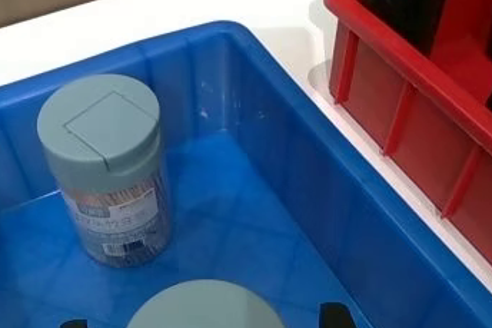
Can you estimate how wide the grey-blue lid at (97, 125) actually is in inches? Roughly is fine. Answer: 2 inches
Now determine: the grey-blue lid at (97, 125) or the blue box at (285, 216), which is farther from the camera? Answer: the blue box
